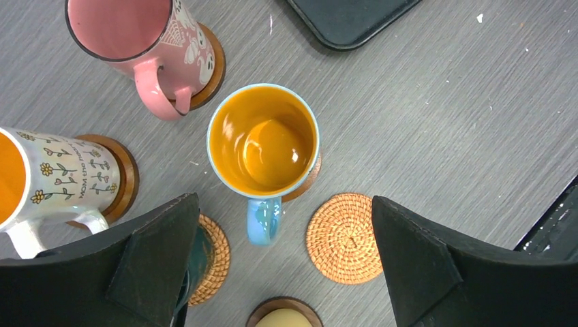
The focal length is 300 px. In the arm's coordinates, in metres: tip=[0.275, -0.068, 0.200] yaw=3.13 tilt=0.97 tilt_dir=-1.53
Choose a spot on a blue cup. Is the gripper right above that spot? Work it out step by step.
Blue cup: at (262, 139)
Spot straight below the gripper: (298, 196)
Gap right in the picture ~ -0.040 m
Gap up in the picture ~ 0.063 m
Picture right, in the arm's axes = (cos(yaw), sin(yaw)) = (cos(3.13), sin(3.13)) = (-1.000, 0.012)
Picture up, in the arm's axes = (-sin(yaw), cos(yaw)) = (-0.012, -1.000)
Move = gap right * picture right + gap up * picture up = -0.040 * (-1.000, 0.012) + 0.063 * (-0.012, -1.000) = (0.039, -0.063) m
Goal = tip + move = (0.275, -0.068) + (0.039, -0.063) = (0.314, -0.131) m
Length of the move = sqrt(0.039**2 + (-0.063)**2) = 0.074 m
Lined up (within 0.02 m)? 0.074 >= 0.02, so no
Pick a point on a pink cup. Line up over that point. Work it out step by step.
Pink cup: at (130, 28)
Spot straight below the gripper: (298, 196)
Gap right in the picture ~ -0.162 m
Gap up in the picture ~ 0.165 m
Picture right, in the arm's axes = (cos(yaw), sin(yaw)) = (cos(3.13), sin(3.13)) = (-1.000, 0.012)
Picture up, in the arm's axes = (-sin(yaw), cos(yaw)) = (-0.012, -1.000)
Move = gap right * picture right + gap up * picture up = -0.162 * (-1.000, 0.012) + 0.165 * (-0.012, -1.000) = (0.160, -0.167) m
Goal = tip + move = (0.275, -0.068) + (0.160, -0.167) = (0.435, -0.235) m
Length of the move = sqrt(0.160**2 + (-0.167)**2) = 0.231 m
Lined up to begin with (within 0.02 m)? 0.231 >= 0.02, so no
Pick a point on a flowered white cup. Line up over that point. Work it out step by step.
Flowered white cup: at (62, 177)
Spot straight below the gripper: (298, 196)
Gap right in the picture ~ -0.199 m
Gap up in the picture ~ 0.018 m
Picture right, in the arm's axes = (cos(yaw), sin(yaw)) = (cos(3.13), sin(3.13)) = (-1.000, 0.012)
Picture up, in the arm's axes = (-sin(yaw), cos(yaw)) = (-0.012, -1.000)
Move = gap right * picture right + gap up * picture up = -0.199 * (-1.000, 0.012) + 0.018 * (-0.012, -1.000) = (0.199, -0.020) m
Goal = tip + move = (0.275, -0.068) + (0.199, -0.020) = (0.474, -0.088) m
Length of the move = sqrt(0.199**2 + (-0.020)**2) = 0.200 m
Lined up to begin with (within 0.02 m)? 0.200 >= 0.02, so no
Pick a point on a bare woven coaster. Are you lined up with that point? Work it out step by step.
Bare woven coaster: at (344, 238)
Spot straight below the gripper: (298, 196)
Gap right in the picture ~ 0.050 m
Gap up in the picture ~ -0.047 m
Picture right, in the arm's axes = (cos(yaw), sin(yaw)) = (cos(3.13), sin(3.13)) = (-1.000, 0.012)
Picture up, in the arm's axes = (-sin(yaw), cos(yaw)) = (-0.012, -1.000)
Move = gap right * picture right + gap up * picture up = 0.050 * (-1.000, 0.012) + (-0.047) * (-0.012, -1.000) = (-0.049, 0.048) m
Goal = tip + move = (0.275, -0.068) + (-0.049, 0.048) = (0.226, -0.020) m
Length of the move = sqrt((-0.049)**2 + 0.048**2) = 0.069 m
Lined up (within 0.02 m)? 0.069 >= 0.02, so no
